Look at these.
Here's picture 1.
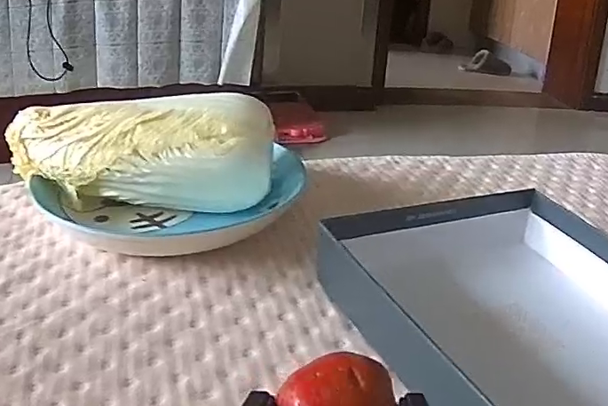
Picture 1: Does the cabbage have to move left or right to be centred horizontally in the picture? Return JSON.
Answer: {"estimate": "right"}
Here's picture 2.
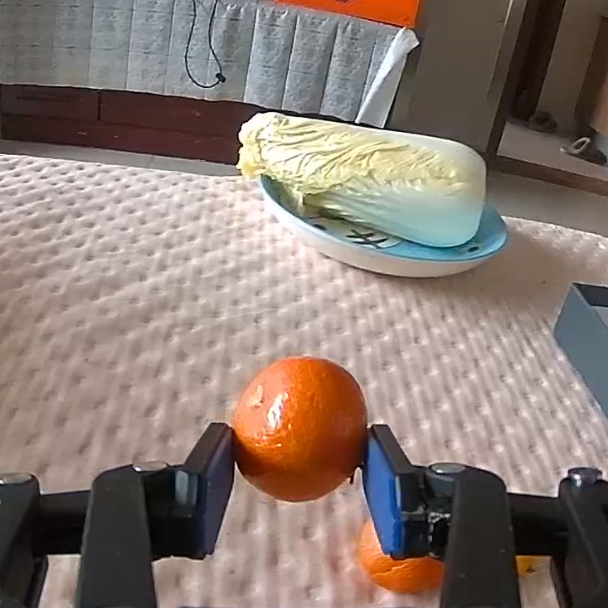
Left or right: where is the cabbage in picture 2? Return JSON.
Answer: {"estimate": "right"}
